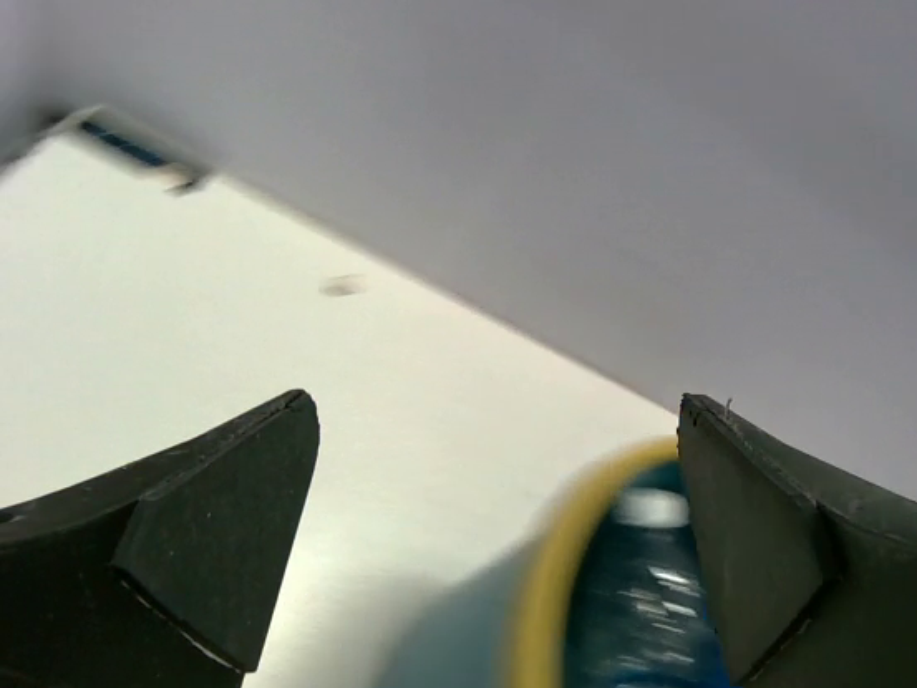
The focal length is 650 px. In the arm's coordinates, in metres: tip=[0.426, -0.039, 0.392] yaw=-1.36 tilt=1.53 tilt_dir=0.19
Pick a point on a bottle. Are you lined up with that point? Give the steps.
Bottle: at (650, 658)
Going straight down, the gripper lands at: (211, 660)
Error right in the picture ≈ 0.173 m
Error up in the picture ≈ -0.014 m
Picture right, in the arm's axes = (cos(yaw), sin(yaw)) = (cos(-1.36), sin(-1.36)) = (0.209, -0.978)
Picture up, in the arm's axes = (-sin(yaw), cos(yaw)) = (0.978, 0.209)
Move = error right × picture right + error up × picture up = 0.173 × (0.209, -0.978) + (-0.014) × (0.978, 0.209) = (0.022, -0.172) m
Goal = tip + move = (0.426, -0.039) + (0.022, -0.172) = (0.448, -0.211) m
Length of the move = √(0.022² + (-0.172)²) = 0.173 m
Lined up (within 0.02 m)? 0.173 ≥ 0.02, so no
